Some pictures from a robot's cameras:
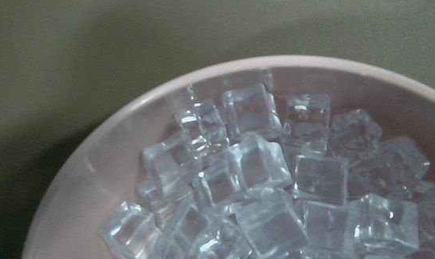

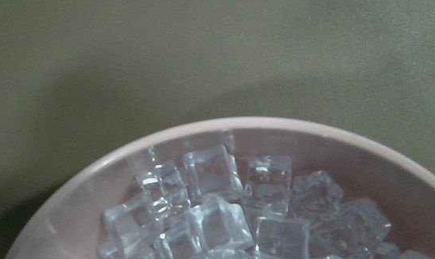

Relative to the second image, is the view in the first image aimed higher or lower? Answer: lower
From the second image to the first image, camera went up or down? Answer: down
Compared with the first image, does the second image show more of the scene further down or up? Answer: up
